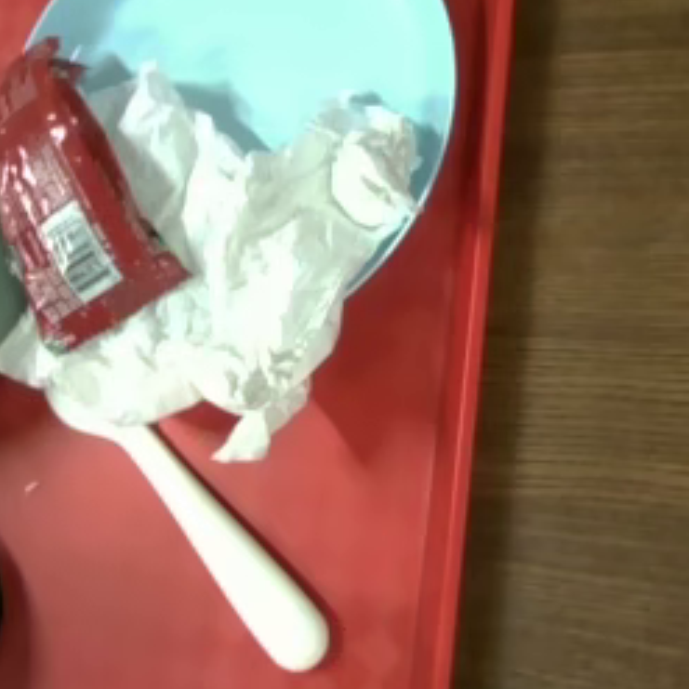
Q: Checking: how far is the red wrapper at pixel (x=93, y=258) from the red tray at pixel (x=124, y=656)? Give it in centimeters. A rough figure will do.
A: 14 centimeters
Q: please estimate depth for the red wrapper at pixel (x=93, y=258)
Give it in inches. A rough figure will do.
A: 12 inches
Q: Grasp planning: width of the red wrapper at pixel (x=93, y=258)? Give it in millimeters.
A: 46 millimeters
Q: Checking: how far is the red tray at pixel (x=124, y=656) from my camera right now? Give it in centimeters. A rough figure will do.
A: 31 centimeters
